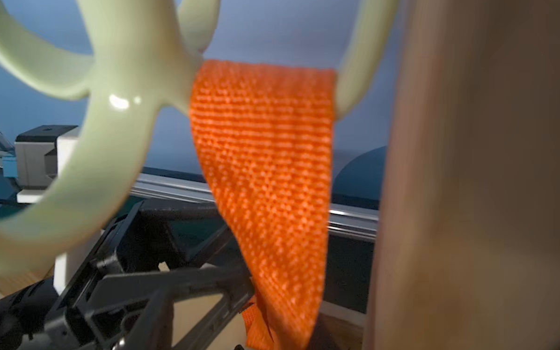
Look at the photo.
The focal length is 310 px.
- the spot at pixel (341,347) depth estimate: 419 millimeters
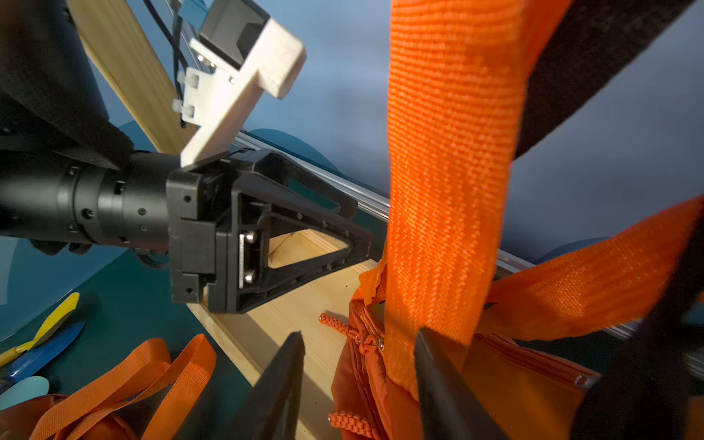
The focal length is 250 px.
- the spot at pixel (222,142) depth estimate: 137 millimeters
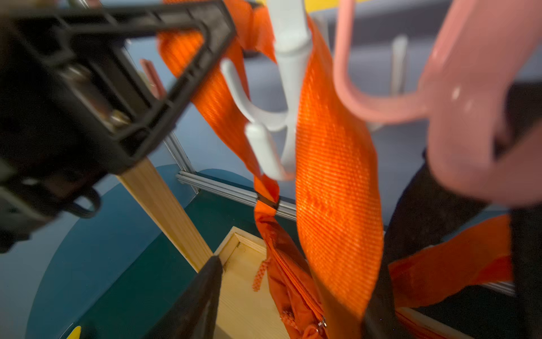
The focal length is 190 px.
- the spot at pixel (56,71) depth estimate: 70 millimeters
